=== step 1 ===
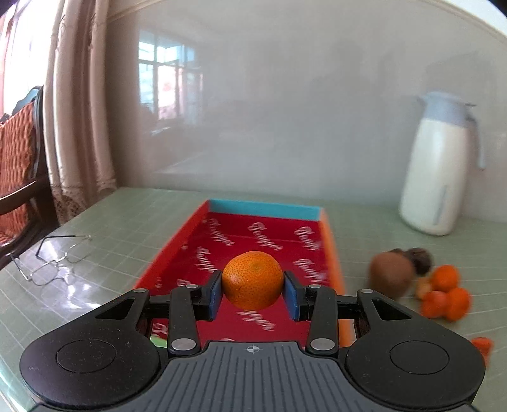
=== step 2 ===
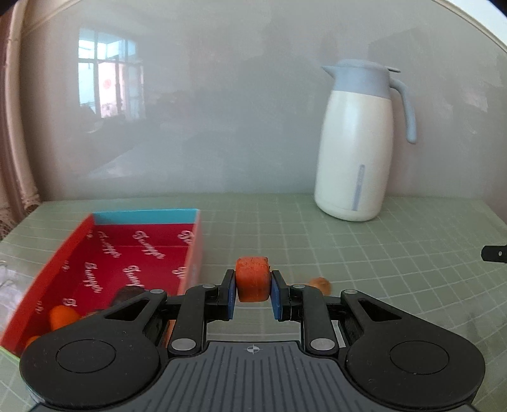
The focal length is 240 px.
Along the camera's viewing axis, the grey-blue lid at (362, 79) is 28.1 cm out.
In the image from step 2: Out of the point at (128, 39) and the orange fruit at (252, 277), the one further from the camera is the point at (128, 39).
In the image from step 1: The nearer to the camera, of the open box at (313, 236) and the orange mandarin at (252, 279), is the orange mandarin.
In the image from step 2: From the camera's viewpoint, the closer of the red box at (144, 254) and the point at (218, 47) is the red box at (144, 254).
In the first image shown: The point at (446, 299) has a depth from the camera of 18.4 cm.
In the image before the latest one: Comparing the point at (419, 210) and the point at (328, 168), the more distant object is the point at (328, 168).
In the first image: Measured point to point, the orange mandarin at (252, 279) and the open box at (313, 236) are 23.5 cm apart.
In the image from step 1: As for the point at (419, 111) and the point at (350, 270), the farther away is the point at (419, 111).
